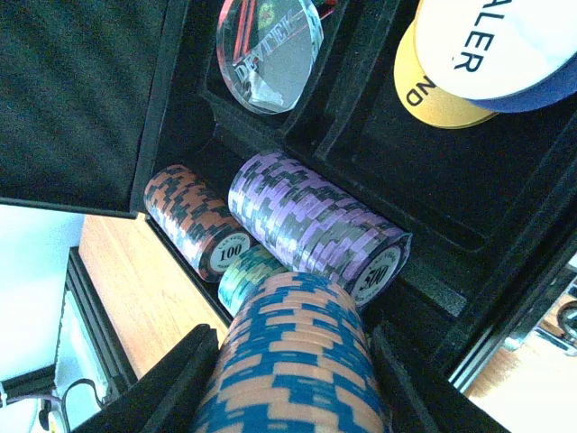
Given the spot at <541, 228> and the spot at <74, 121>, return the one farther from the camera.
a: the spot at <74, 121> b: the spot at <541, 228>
a
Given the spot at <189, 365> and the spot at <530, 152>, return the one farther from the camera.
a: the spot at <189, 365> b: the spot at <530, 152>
b
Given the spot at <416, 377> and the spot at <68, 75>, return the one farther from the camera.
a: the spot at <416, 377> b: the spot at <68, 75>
b
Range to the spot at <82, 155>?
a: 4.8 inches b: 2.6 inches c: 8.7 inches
c
